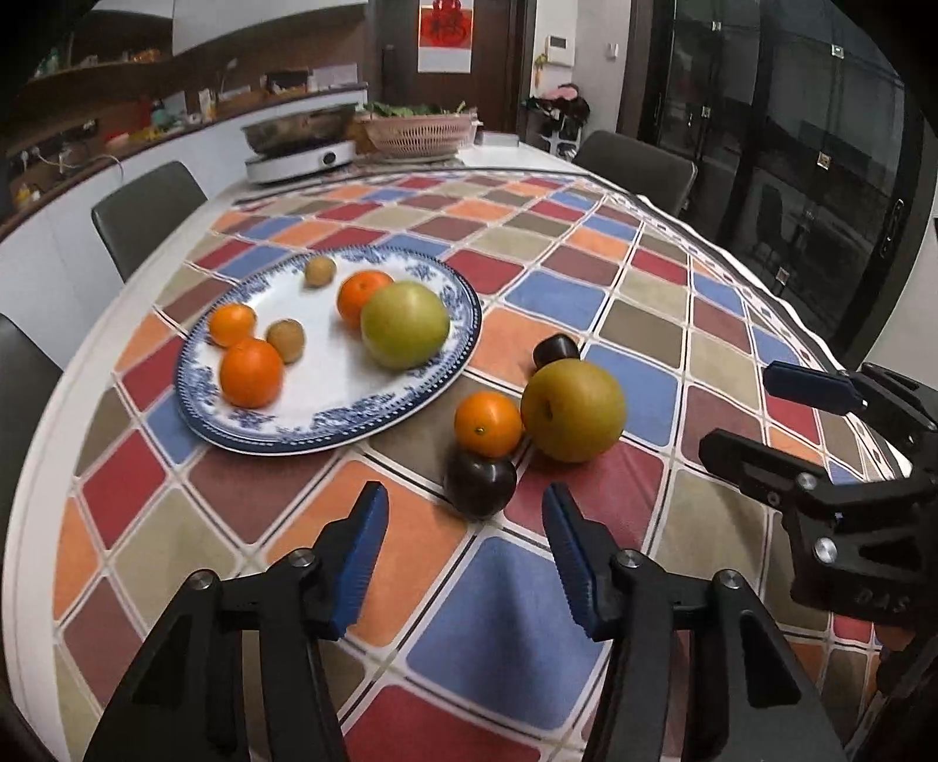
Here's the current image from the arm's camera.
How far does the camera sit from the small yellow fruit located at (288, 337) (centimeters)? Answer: 19.8
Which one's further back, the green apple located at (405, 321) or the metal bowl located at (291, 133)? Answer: metal bowl
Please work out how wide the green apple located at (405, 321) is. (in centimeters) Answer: 4.7
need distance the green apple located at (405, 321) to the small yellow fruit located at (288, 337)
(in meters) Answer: 0.080
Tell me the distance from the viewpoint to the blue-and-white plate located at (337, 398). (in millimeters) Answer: 188
